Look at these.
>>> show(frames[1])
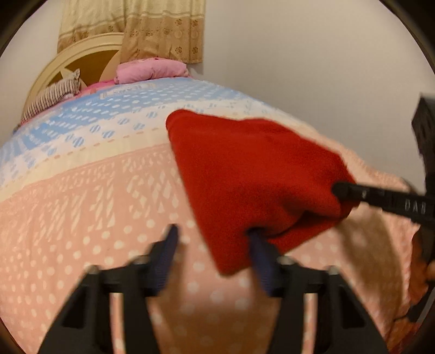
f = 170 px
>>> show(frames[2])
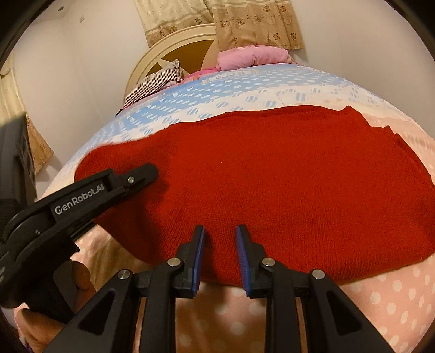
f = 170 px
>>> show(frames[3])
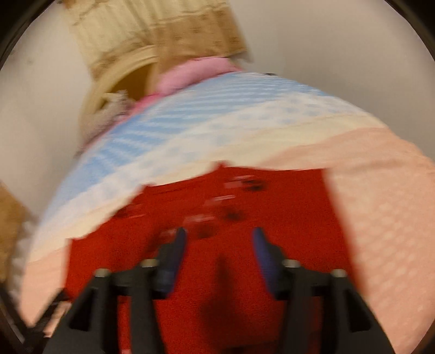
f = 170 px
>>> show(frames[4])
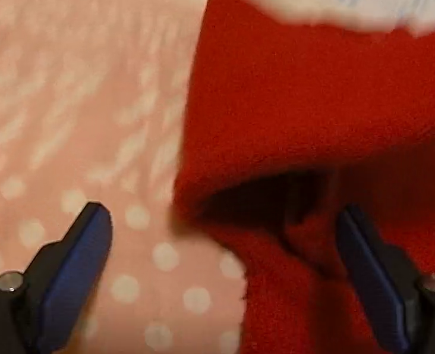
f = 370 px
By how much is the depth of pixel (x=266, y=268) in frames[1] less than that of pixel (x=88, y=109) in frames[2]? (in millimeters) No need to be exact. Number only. 1466
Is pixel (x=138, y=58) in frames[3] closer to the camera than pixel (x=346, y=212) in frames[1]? no
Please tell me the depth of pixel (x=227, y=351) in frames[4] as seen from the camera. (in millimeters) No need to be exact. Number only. 108
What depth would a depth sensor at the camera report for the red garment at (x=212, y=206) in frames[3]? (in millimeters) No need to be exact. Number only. 223
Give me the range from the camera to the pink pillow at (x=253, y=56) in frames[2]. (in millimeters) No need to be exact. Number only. 875
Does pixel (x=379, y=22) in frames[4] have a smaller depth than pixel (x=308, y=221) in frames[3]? no
